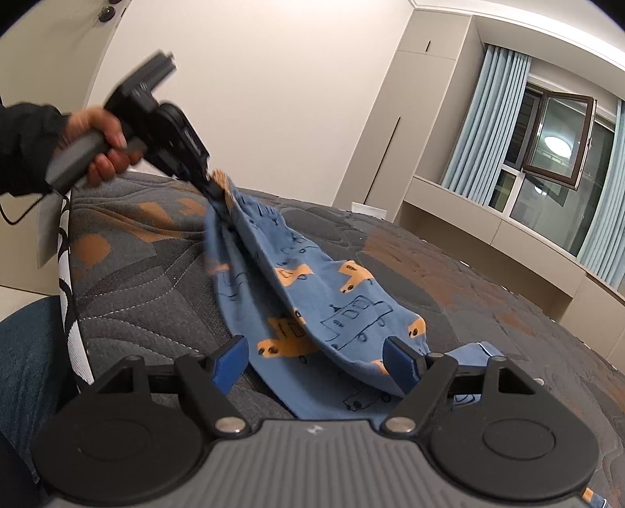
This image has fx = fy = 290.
Input: Which is closer to the camera if you compare the bed at (x=148, y=265) and the surface at (x=121, y=212)? Answer in a sentence.
Output: Looking at the bed at (x=148, y=265) and the surface at (x=121, y=212), what sits nearer the lens is the bed at (x=148, y=265).
Input: Tell me the distance between the camera and the surface at (x=334, y=42). Answer in a sentence.
Output: The surface at (x=334, y=42) sits 1511 mm from the camera.
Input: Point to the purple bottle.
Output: I'd need a view that shows the purple bottle, and this one doesn't.
